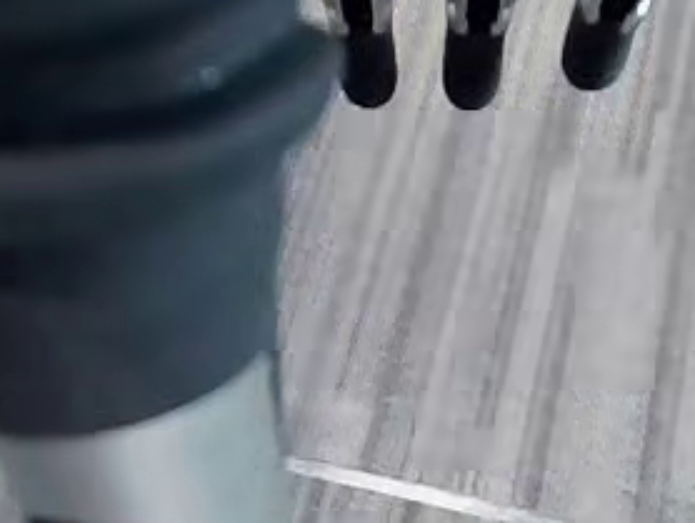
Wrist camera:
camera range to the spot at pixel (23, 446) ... 5.5 centimetres.
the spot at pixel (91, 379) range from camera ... 5.1 centimetres.
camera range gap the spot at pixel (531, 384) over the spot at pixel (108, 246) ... 49.6 centimetres.
